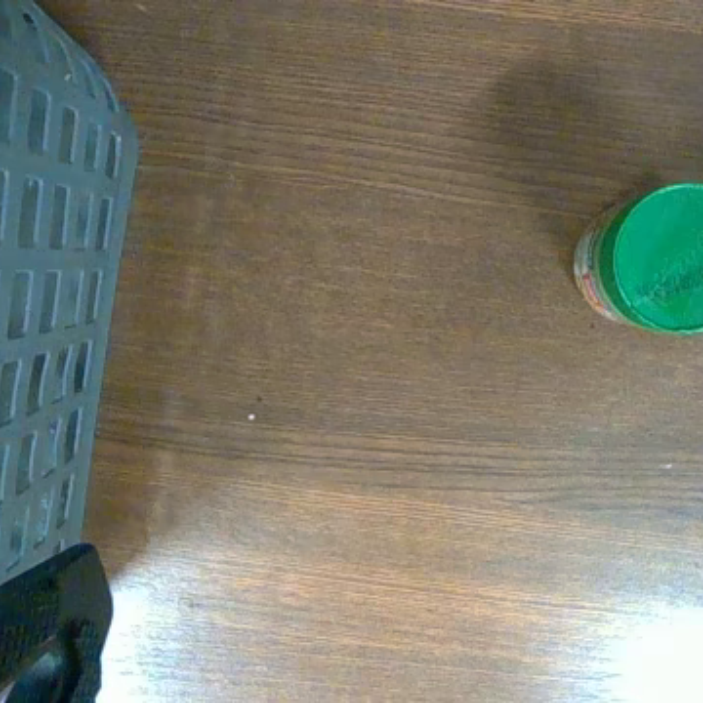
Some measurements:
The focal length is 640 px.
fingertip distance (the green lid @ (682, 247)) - 22.8 cm
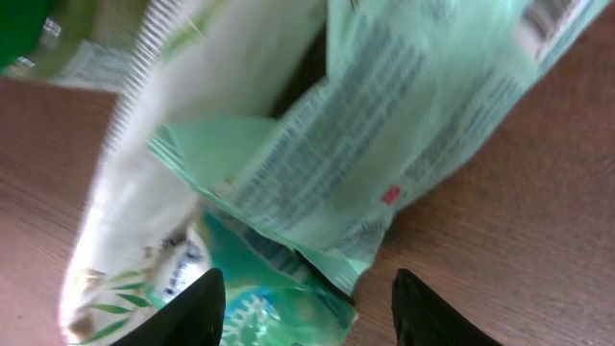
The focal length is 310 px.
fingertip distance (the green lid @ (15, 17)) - 10.6 cm
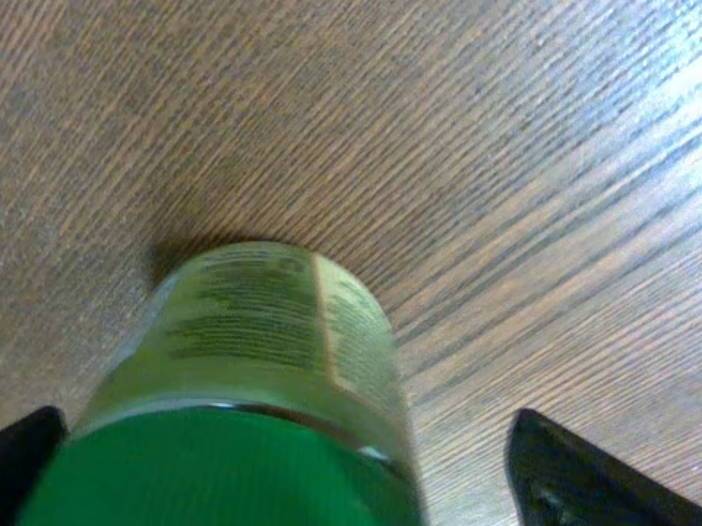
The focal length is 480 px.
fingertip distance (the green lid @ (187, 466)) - 3.8 cm
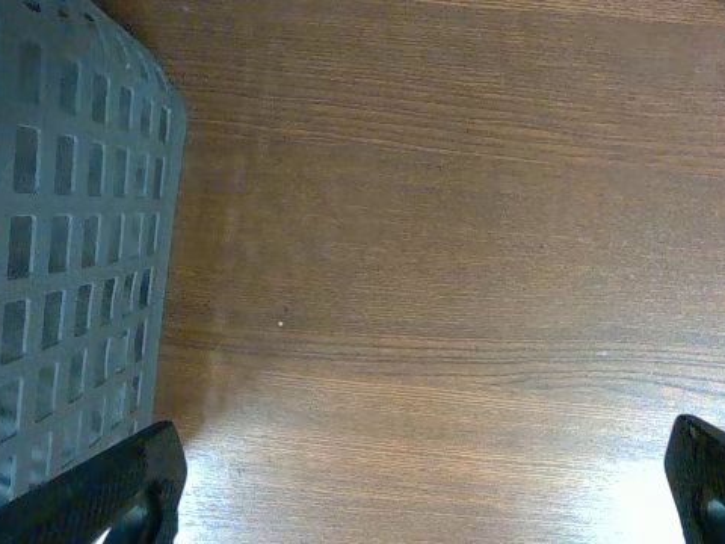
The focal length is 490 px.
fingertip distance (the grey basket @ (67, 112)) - 23.6 cm
